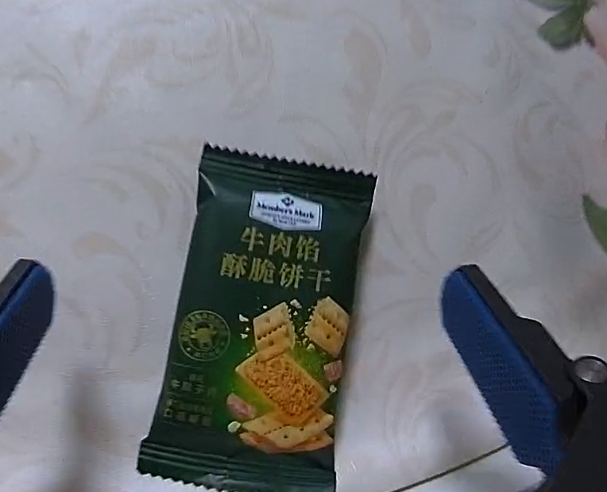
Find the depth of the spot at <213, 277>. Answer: 0.128 metres, roughly.
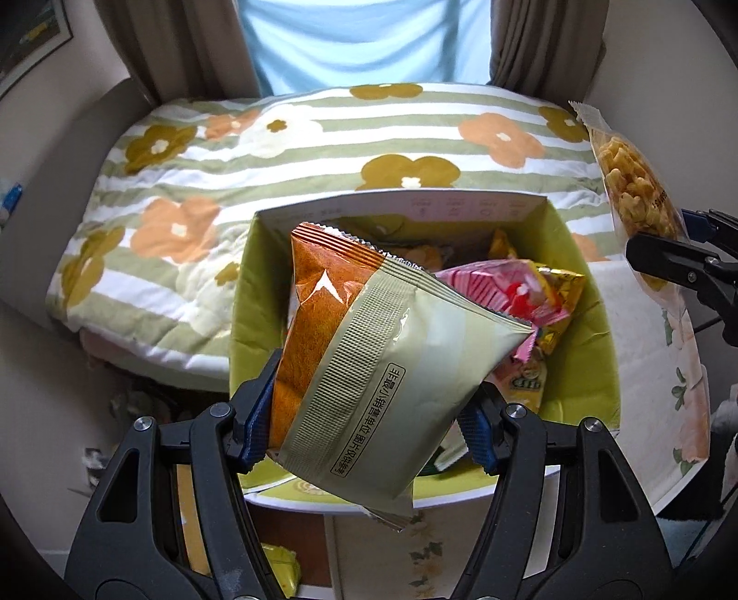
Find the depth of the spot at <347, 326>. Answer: 0.082 metres, roughly.
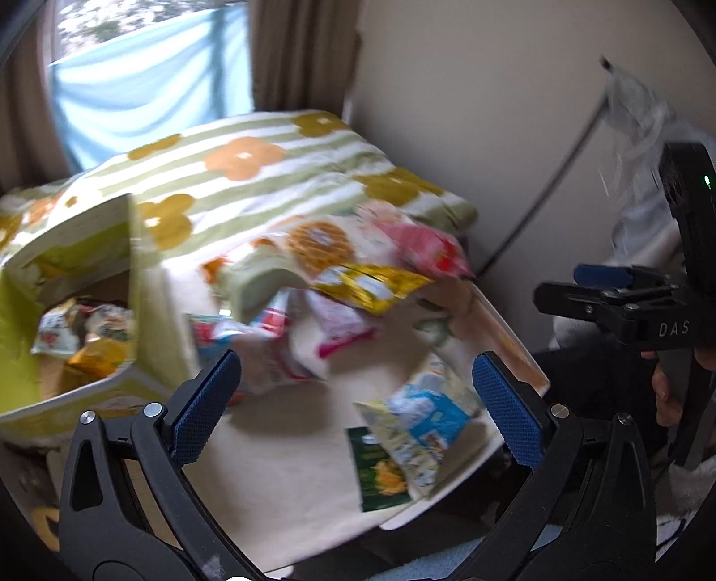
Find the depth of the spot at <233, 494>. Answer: 0.182 metres, roughly.
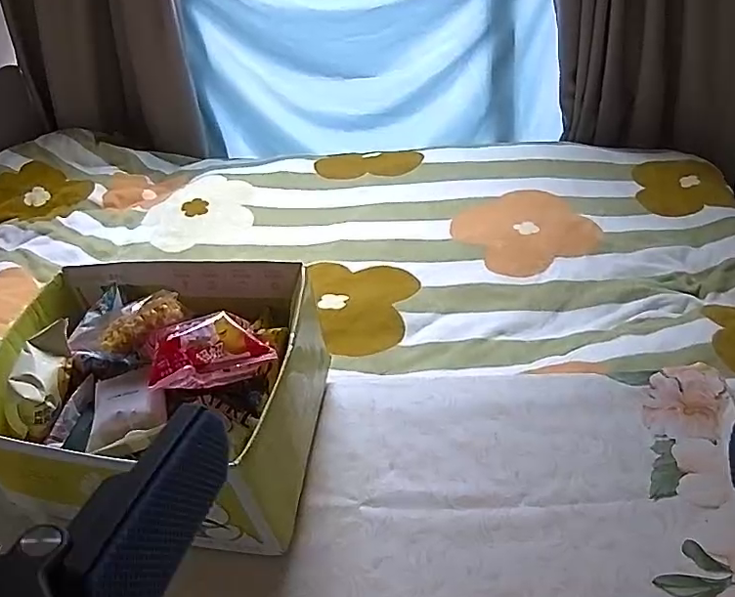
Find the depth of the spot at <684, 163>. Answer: 1.147 metres, roughly.
